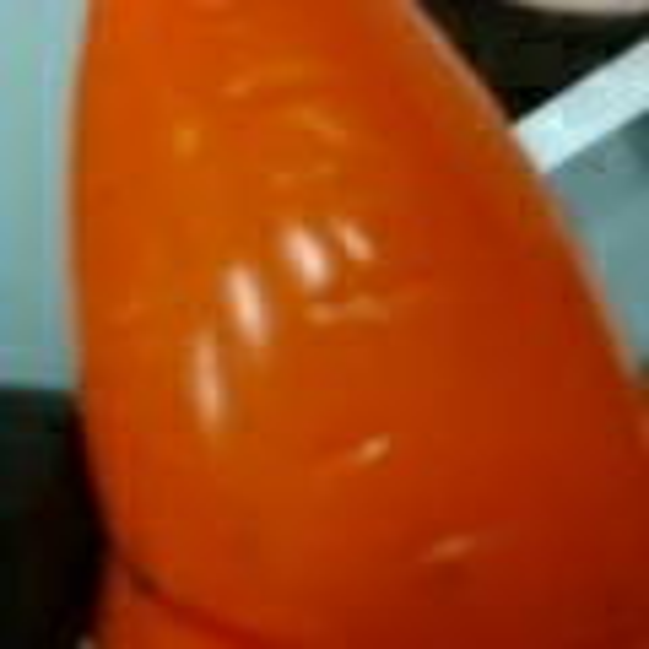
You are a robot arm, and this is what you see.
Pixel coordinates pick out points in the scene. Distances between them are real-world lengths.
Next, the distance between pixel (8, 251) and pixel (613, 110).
0.196 metres
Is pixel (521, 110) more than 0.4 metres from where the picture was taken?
No
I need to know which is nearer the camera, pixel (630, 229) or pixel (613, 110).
Pixel (613, 110)
